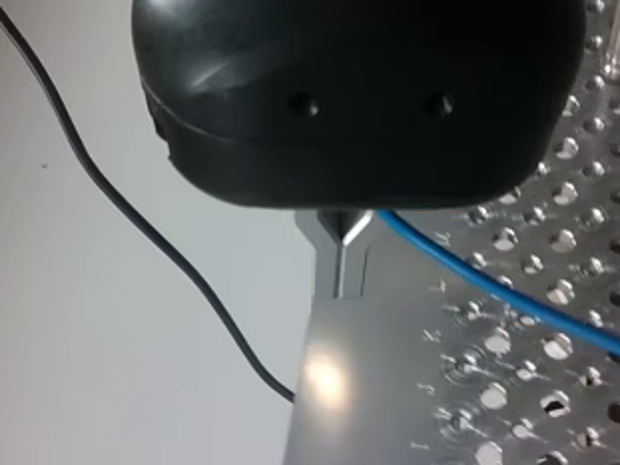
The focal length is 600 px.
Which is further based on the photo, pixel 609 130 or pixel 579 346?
pixel 609 130

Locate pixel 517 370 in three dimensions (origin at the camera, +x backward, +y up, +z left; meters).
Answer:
(-0.215, -0.049, -0.073)

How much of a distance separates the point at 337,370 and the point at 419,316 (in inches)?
1.49

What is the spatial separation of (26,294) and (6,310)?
0.023 metres

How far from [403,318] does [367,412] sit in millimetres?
38

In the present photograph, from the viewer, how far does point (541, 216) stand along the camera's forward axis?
236 mm

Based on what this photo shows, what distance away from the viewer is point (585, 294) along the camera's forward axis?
0.219 m

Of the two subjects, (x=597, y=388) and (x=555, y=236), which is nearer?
(x=597, y=388)

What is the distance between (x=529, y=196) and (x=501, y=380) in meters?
0.073

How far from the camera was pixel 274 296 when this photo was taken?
491 millimetres

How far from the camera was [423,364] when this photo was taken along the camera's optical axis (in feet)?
0.739

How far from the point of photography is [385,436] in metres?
0.219

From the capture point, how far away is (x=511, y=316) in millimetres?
223

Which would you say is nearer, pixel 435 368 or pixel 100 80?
pixel 435 368

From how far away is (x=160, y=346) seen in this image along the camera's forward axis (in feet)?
1.645

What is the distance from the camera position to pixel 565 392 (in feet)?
0.682

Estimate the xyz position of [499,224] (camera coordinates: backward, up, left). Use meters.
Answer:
(-0.239, 0.003, -0.074)

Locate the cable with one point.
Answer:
(551,320)
